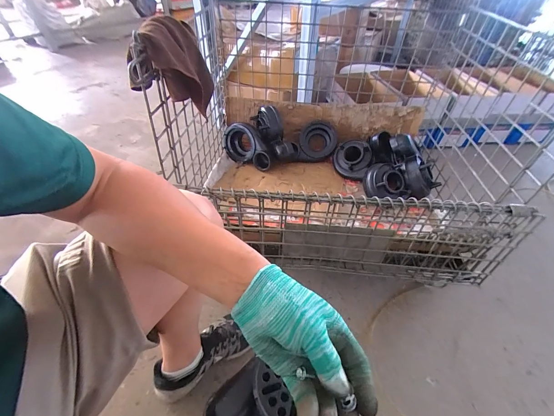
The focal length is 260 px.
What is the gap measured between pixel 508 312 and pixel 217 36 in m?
1.242

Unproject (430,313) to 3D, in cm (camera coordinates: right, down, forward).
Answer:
(46.7, 31.9, 77.3)

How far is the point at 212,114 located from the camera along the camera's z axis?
0.795 m

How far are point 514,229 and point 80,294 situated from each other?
0.790 meters

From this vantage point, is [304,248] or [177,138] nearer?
[177,138]

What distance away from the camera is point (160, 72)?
16.88 inches

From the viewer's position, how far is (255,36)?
1.140m

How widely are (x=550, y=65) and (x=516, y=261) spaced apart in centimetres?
152.4

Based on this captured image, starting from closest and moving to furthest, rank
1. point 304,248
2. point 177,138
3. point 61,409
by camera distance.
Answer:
point 61,409 < point 177,138 < point 304,248

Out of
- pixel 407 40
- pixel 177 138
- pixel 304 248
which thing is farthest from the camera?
pixel 407 40

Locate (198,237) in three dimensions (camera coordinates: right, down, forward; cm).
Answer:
(-8.6, 3.3, 28.1)

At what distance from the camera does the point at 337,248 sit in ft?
2.020

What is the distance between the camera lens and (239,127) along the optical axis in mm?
939

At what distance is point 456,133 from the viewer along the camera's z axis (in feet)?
4.617

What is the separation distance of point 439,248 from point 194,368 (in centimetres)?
63.2

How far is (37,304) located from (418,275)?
745mm

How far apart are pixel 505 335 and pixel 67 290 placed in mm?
1027

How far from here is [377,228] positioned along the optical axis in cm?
56.6

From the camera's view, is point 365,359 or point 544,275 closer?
point 365,359

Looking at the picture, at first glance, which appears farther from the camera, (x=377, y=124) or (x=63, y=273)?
(x=377, y=124)

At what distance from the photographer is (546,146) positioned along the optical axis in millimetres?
1345

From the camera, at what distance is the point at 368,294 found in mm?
788

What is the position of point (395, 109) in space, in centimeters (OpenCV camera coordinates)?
(45.3, -37.6, 97.4)
